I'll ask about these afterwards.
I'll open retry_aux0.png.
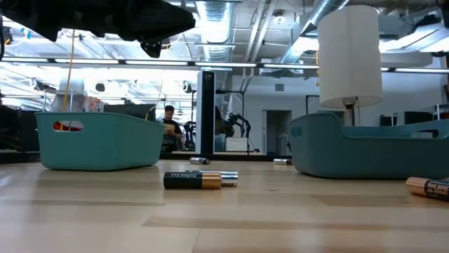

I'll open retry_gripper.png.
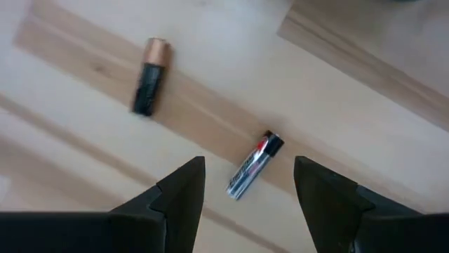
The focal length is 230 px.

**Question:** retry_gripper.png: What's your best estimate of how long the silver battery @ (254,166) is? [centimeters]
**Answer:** 5.0 cm

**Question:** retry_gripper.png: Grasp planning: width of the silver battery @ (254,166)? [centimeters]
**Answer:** 1.1 cm

